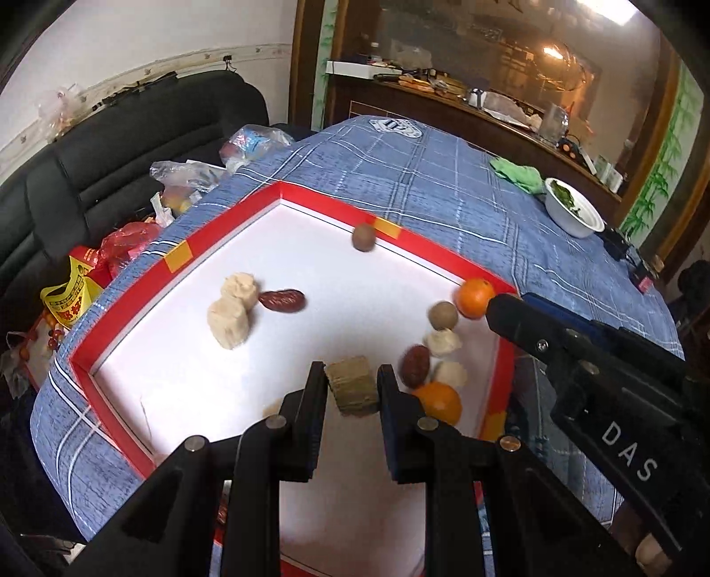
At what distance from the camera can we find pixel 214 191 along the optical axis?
0.270 meters

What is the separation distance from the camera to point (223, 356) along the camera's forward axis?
0.160 m

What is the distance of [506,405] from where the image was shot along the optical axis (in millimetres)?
140

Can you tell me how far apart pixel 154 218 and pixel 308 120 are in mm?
954

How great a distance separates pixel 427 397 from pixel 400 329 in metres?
0.064

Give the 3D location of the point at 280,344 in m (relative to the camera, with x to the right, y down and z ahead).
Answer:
(-0.047, 0.028, 0.172)

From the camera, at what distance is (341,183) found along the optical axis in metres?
0.318

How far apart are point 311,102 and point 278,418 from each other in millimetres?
1457

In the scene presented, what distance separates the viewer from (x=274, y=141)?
74.7cm

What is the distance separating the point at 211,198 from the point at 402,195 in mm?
224

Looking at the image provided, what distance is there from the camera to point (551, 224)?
37.2 cm

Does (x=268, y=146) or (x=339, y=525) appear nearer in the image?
(x=339, y=525)

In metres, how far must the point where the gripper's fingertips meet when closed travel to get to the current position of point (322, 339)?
0.054

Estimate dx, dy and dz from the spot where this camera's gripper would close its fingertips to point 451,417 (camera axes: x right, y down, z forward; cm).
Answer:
(5.5, 3.0, 0.5)

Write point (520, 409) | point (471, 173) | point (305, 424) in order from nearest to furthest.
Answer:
point (305, 424), point (520, 409), point (471, 173)

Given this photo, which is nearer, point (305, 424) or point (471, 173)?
point (305, 424)

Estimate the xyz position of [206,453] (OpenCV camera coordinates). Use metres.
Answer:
(-0.041, 0.043, 0.061)

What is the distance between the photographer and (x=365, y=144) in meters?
0.412

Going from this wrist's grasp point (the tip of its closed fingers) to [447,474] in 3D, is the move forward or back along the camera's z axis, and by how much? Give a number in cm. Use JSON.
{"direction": "back", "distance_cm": 7.5}

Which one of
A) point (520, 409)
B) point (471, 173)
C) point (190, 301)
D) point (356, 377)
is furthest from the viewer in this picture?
point (471, 173)

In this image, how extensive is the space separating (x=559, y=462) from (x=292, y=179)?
1.286 feet

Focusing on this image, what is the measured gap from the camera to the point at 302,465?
6.4 cm

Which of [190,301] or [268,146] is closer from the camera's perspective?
[190,301]

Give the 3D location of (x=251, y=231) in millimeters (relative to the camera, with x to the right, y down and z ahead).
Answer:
(-93, -65, 238)

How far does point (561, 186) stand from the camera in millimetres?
362

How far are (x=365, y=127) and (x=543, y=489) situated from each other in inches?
22.98

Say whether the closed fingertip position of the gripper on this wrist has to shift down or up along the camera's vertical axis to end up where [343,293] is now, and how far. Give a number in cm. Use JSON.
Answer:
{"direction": "up", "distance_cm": 4.0}
